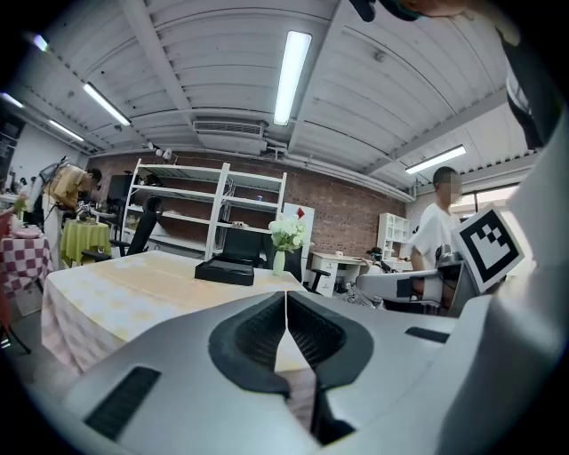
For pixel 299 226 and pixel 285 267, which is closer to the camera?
pixel 299 226

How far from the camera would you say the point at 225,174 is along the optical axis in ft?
6.38

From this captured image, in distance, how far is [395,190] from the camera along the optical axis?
2771 mm

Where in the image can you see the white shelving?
(216, 211)

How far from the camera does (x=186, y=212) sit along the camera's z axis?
238.6 centimetres

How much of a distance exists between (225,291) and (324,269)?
2.11 m

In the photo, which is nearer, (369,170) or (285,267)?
(285,267)

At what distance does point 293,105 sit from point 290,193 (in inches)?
64.36

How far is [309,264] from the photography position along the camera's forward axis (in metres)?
2.70

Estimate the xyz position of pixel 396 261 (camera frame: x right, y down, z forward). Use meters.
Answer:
(2.824, 0.865, 2.726)

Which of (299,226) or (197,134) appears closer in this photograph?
(299,226)

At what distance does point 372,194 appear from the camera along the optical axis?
10.203 ft

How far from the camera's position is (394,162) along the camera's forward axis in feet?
6.69

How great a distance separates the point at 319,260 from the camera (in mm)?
2319

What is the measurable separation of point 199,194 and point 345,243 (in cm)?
308.3

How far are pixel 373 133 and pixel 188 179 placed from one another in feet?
11.97

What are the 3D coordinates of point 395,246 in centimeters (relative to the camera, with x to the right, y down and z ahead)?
(309.4, 54.1, 309.8)

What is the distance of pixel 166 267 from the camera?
0.43 meters
